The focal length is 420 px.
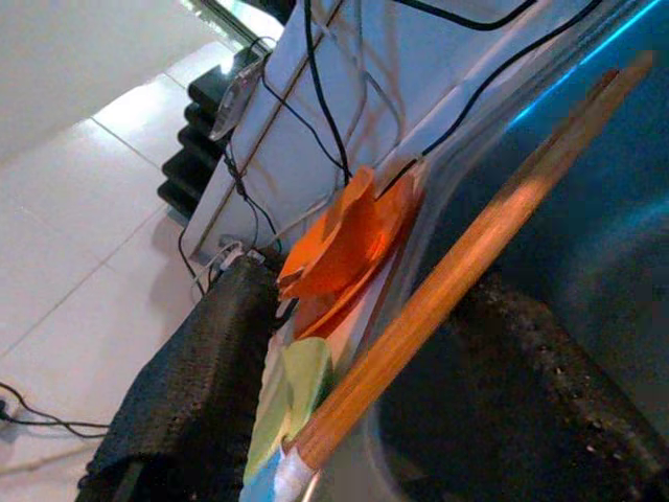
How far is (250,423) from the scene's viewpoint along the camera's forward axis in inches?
2.82

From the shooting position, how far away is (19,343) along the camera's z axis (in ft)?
2.454

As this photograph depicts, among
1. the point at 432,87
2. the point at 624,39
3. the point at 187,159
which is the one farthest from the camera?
the point at 187,159

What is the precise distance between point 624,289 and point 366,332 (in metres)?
0.228

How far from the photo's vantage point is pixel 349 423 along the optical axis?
87 mm

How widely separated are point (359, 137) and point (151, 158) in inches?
26.06

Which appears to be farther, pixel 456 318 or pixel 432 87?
pixel 432 87

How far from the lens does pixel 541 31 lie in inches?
15.14

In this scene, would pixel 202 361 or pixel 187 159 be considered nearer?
pixel 202 361

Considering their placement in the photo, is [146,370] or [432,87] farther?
[432,87]

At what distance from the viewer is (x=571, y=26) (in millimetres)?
366

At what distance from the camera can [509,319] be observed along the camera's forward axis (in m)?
0.075

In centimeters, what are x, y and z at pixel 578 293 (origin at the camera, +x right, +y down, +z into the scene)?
(22.2, 4.4, 37.9)

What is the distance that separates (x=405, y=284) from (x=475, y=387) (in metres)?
0.267

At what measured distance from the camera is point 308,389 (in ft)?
1.058

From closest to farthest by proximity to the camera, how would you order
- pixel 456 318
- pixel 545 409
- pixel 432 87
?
pixel 545 409, pixel 456 318, pixel 432 87

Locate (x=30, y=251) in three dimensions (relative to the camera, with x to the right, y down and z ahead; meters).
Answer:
(-0.596, 0.012, 0.813)

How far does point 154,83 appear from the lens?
1.116 m

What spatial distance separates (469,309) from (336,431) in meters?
0.037

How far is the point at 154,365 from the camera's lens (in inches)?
2.59

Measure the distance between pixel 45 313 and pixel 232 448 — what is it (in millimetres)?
898

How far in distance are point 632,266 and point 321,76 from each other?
0.391 m

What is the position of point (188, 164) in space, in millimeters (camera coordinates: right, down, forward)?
(-295, -163, 841)
